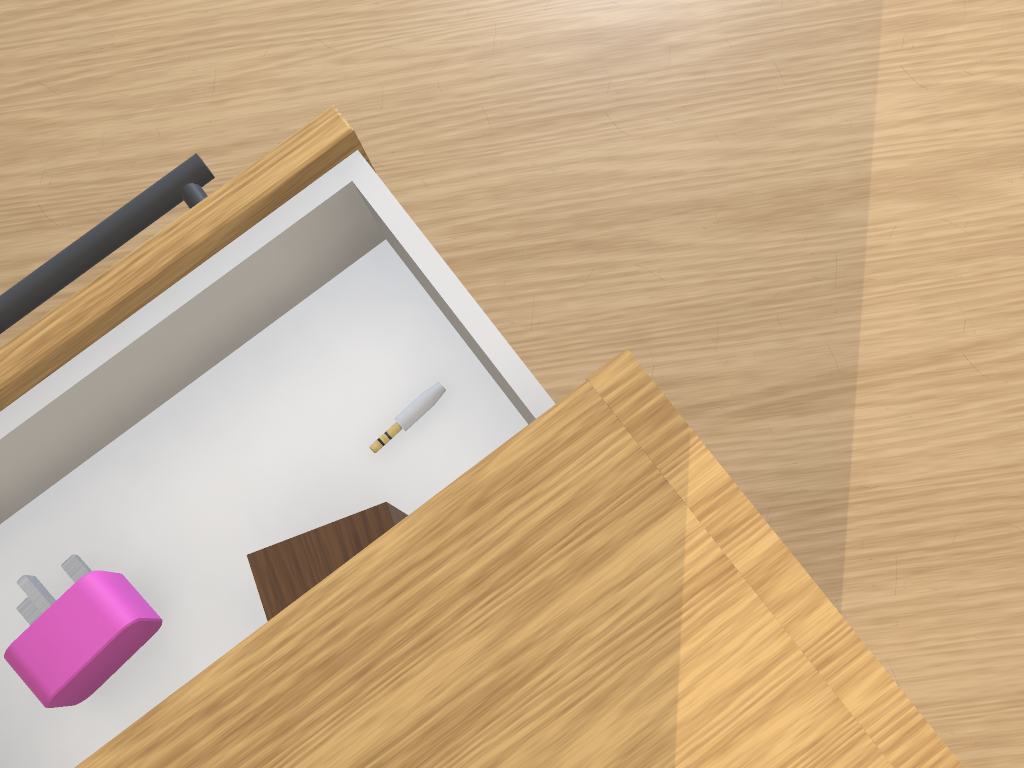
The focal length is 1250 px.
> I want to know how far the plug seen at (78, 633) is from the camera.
42.9 cm
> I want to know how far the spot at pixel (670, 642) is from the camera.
35.3 cm
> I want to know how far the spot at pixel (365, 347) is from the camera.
47.7 cm
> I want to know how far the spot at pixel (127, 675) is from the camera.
45.9 cm
